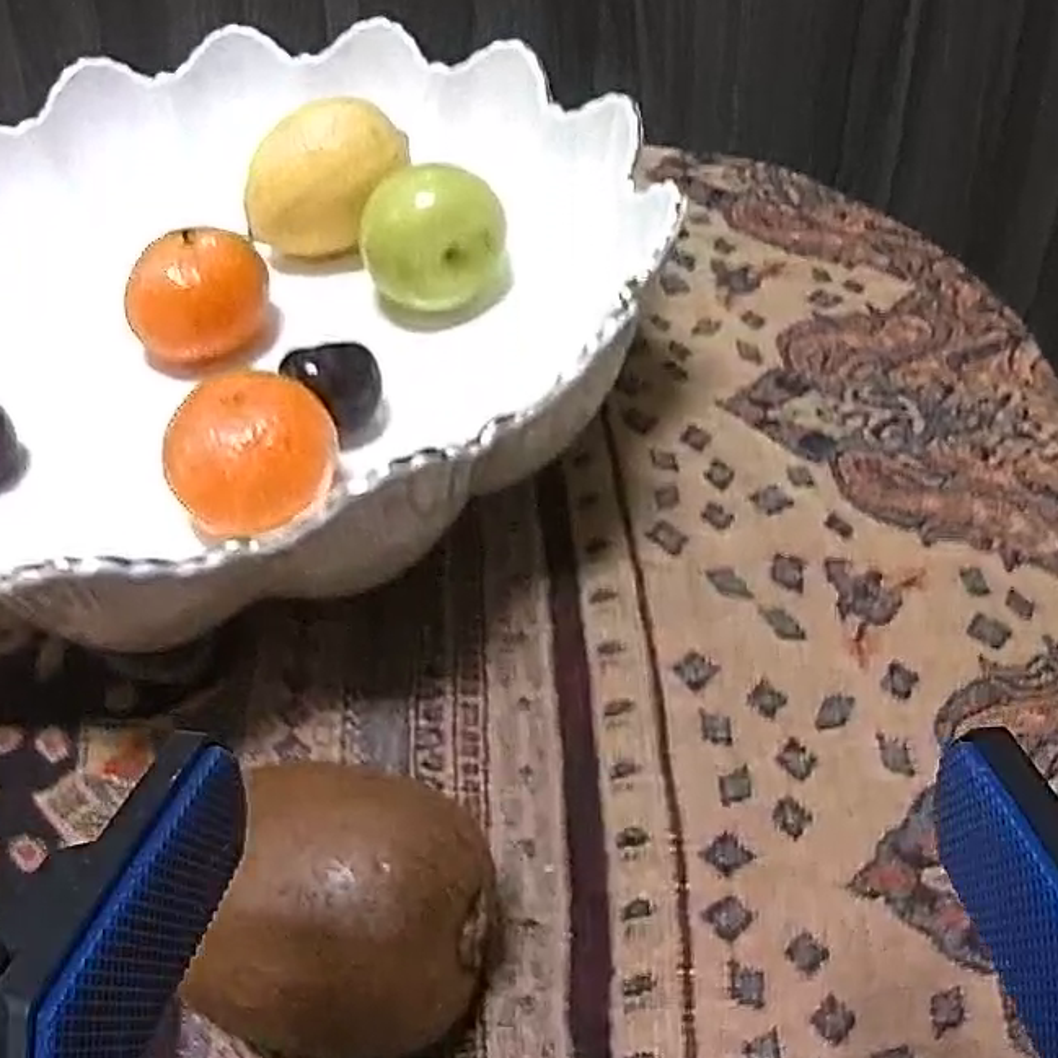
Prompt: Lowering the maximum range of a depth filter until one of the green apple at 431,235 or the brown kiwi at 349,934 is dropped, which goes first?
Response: The green apple

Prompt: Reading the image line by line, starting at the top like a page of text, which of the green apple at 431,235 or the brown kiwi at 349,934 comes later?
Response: The brown kiwi

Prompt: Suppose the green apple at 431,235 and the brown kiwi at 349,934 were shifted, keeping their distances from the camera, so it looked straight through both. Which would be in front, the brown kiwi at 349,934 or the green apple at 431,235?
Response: The brown kiwi

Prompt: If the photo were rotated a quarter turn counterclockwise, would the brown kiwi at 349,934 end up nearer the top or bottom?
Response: Bottom

